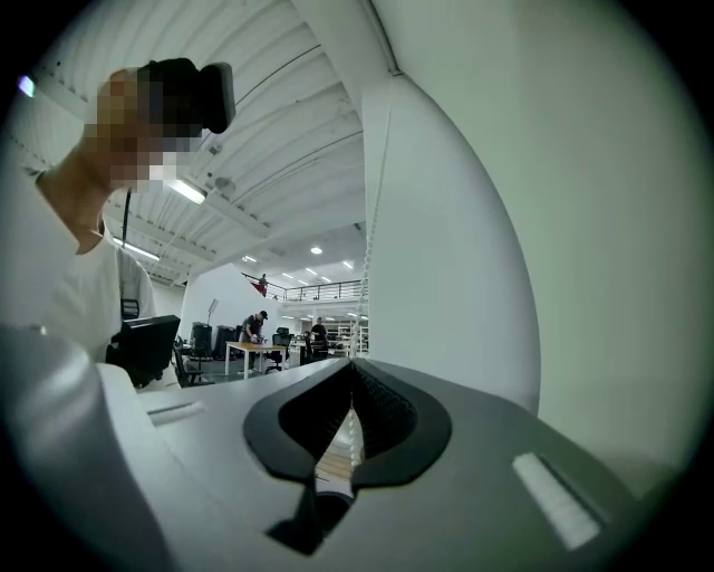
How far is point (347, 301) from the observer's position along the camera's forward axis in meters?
4.17

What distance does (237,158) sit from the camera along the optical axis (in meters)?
1.14

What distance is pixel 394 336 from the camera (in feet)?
0.71

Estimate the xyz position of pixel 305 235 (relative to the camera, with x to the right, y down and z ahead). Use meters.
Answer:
(-0.645, -0.554, 2.039)

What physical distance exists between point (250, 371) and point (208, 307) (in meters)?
1.93

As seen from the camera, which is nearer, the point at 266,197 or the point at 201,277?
the point at 266,197

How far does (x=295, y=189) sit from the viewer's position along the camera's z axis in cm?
159.1

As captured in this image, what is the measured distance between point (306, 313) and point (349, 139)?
389.8 centimetres

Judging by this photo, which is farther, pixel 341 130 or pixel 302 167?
pixel 302 167

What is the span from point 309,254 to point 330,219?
1908 millimetres

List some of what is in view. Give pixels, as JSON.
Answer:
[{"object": "beads", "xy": [351, 435]}]

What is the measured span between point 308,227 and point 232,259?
1.81 meters

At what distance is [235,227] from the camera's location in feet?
6.92

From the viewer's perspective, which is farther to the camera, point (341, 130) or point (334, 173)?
point (334, 173)

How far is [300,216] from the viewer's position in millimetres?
1977

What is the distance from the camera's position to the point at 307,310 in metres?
4.23

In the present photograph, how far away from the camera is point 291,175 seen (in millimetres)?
1429

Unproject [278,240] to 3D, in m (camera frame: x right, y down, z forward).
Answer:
(-1.050, -0.516, 2.122)
